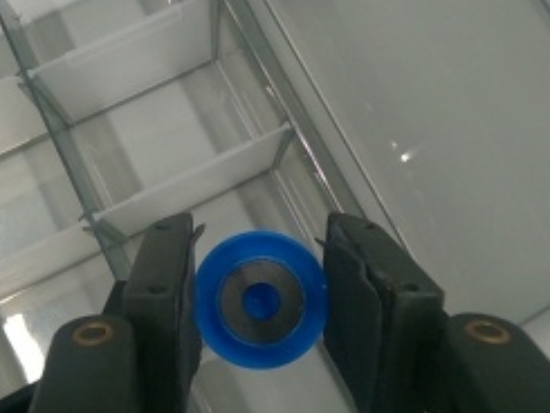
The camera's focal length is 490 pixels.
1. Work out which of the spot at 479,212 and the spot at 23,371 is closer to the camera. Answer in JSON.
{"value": "spot at 23,371"}
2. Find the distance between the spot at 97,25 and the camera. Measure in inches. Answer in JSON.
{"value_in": 7.3}
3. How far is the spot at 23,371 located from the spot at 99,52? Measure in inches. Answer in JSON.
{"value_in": 4.3}
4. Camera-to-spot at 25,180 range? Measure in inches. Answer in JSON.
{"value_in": 6.7}
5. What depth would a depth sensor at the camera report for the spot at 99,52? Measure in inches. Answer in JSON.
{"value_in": 5.7}
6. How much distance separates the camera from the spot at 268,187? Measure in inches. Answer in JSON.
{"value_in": 7.2}
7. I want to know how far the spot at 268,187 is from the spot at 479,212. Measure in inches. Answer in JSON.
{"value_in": 3.0}
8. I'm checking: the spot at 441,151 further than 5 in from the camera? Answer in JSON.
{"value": true}
